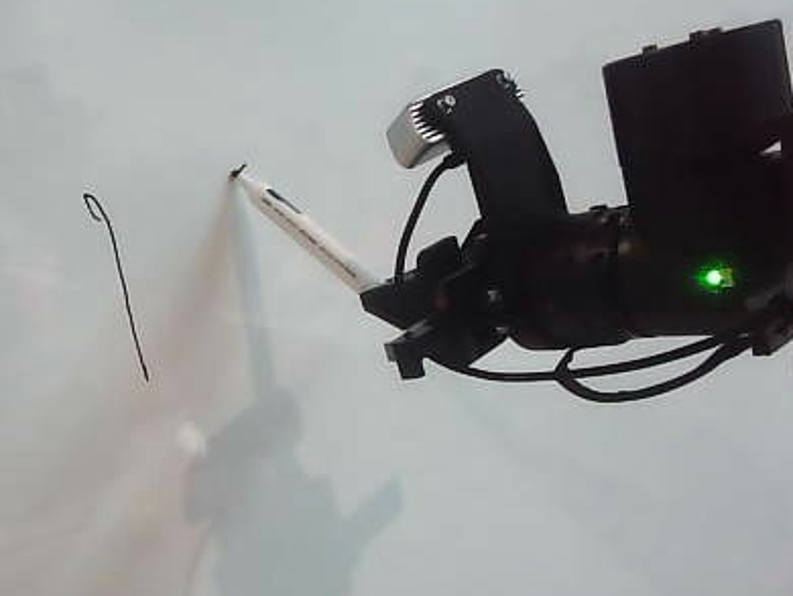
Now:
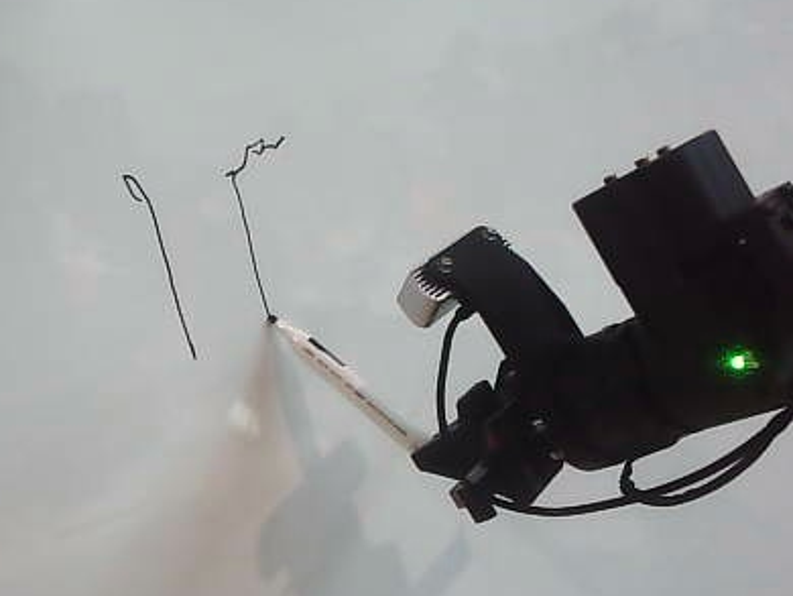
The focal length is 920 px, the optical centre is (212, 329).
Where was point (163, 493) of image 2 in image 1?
[108, 514]
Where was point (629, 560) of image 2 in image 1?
[564, 594]
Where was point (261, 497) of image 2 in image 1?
[206, 521]
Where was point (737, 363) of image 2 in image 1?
moved
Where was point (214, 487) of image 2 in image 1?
[159, 509]
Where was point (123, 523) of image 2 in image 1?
[65, 544]
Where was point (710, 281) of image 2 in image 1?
moved
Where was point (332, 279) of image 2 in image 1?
[286, 305]
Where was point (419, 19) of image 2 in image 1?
[381, 53]
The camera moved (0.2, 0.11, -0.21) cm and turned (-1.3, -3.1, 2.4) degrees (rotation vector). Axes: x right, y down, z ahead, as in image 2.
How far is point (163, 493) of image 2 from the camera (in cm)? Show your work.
Same point in image 1: (108, 514)
Lens distortion: small
With the camera's turn undone = (108, 514) rotated by (1.3, 3.1, -2.4) degrees = (166, 495)
Disparity in x = 166 - 163 = 3 px, too small to triangulate
Estimated depth ≈ 55.9 cm
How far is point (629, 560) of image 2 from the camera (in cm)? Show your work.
Same point in image 1: (564, 594)
Lens distortion: small
With the camera's turn undone = (564, 594) rotated by (1.3, 3.1, -2.4) degrees = (631, 561)
Disparity in x = 631 - 629 = 2 px, too small to triangulate
Estimated depth ≈ 71.5 cm
